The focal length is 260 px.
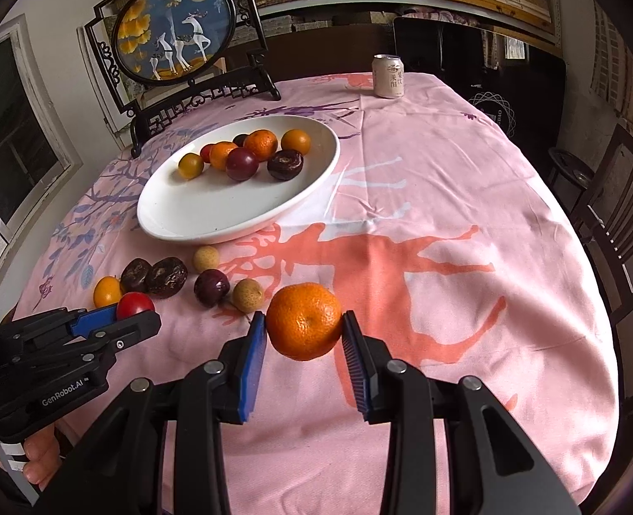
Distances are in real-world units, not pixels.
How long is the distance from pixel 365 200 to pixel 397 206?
3.2cm

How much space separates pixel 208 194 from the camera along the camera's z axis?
0.286 meters

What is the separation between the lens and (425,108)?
36.8 centimetres

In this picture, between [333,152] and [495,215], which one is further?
[333,152]

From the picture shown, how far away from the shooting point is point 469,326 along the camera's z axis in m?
0.154

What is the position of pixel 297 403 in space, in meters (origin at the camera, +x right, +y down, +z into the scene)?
(-0.011, 0.092, 0.143)

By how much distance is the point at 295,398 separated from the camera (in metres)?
0.146

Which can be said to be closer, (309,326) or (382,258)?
(309,326)

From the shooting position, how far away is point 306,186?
261 mm

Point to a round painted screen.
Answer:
(175, 31)

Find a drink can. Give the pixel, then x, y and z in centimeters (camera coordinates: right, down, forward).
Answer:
(388, 76), at (14.5, -35.1, 39.5)

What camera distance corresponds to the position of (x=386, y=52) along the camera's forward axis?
0.856 metres

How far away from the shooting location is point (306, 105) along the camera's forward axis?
1.444 ft

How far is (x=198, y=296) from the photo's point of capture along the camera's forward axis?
185 millimetres

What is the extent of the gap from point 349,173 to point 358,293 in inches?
6.05

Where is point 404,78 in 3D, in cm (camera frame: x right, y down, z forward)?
(23.7, -46.5, 52.2)

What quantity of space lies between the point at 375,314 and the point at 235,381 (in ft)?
0.402

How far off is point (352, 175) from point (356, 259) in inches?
4.67

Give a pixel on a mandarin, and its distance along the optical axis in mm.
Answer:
[303, 320], 114 mm
